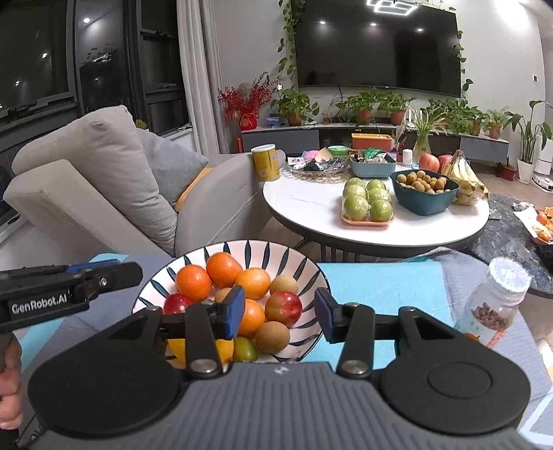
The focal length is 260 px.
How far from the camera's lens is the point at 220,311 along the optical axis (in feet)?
0.31

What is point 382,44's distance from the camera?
173.7cm

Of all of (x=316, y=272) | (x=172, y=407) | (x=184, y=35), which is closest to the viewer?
(x=172, y=407)

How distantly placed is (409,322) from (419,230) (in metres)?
0.54

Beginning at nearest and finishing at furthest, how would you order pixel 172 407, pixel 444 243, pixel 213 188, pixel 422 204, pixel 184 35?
pixel 172 407 < pixel 444 243 < pixel 422 204 < pixel 213 188 < pixel 184 35

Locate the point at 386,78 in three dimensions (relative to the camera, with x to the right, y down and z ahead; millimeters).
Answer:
(973, -1378, 1901)

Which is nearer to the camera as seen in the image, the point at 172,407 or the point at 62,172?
the point at 172,407

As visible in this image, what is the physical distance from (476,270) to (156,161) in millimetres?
744

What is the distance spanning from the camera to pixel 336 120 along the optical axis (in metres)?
2.15

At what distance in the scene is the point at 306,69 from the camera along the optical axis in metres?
1.99

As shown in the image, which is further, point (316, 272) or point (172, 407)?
point (316, 272)

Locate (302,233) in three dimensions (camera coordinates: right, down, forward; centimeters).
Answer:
(5.7, 0.9, 62.0)

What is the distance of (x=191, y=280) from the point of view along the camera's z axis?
0.23 m

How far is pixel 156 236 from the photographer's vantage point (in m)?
0.58

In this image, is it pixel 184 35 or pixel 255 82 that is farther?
pixel 255 82

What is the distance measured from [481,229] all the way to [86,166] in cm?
92.7

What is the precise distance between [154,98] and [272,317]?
6.551 feet

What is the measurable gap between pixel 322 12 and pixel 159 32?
4.626ft

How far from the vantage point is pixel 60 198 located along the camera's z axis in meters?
0.33

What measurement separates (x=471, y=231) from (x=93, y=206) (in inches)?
33.30

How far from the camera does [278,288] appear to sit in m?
0.23

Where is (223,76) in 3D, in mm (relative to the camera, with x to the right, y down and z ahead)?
(-538, -1460, 2102)

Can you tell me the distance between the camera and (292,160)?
100.5 centimetres
